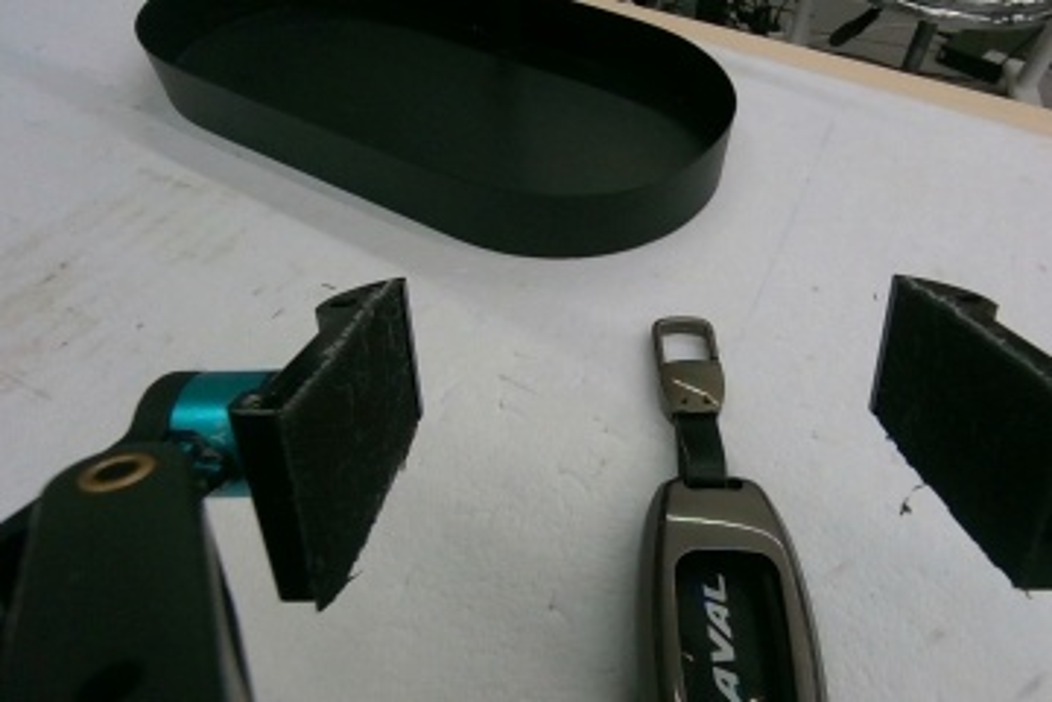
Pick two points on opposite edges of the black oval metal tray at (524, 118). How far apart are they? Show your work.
Physical size ≈ 23.0 cm
Opposite edges: (211, 128), (729, 128)
Apparent size = 729 - 211 = 518 px
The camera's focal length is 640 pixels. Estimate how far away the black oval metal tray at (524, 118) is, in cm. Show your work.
Distance = focal length * physical size / apparent size = 640 * 23.0 / 518 = 28.4 cm
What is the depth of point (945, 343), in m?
0.092
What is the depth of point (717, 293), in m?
0.234
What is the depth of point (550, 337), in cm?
21.7
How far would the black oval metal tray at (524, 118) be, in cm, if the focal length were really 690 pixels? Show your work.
Distance = focal length * physical size / apparent size = 690 * 23.0 / 518 = 30.6 cm
